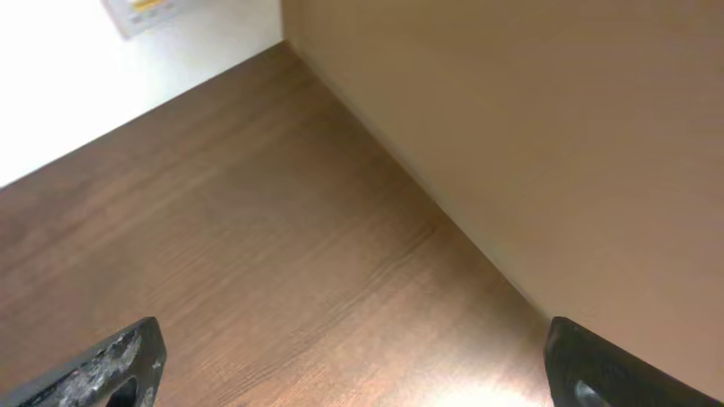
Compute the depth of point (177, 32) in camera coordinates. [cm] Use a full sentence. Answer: Point (177, 32) is at a depth of 47.3 cm.
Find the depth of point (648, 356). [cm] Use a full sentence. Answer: Point (648, 356) sits 40.5 cm from the camera.
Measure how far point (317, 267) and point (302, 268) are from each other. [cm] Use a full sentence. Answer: The distance separating point (317, 267) and point (302, 268) is roughly 2.0 cm.
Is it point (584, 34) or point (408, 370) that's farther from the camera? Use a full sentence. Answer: Of point (584, 34) and point (408, 370), the camera is farther from point (408, 370).
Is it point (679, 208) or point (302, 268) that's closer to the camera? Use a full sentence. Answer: The nearer to the camera, of point (679, 208) and point (302, 268), is point (679, 208).
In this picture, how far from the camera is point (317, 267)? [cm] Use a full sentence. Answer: The camera sees point (317, 267) at a depth of 50.7 cm.
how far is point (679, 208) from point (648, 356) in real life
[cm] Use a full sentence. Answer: Measured point to point, point (648, 356) and point (679, 208) are 20.9 cm apart.
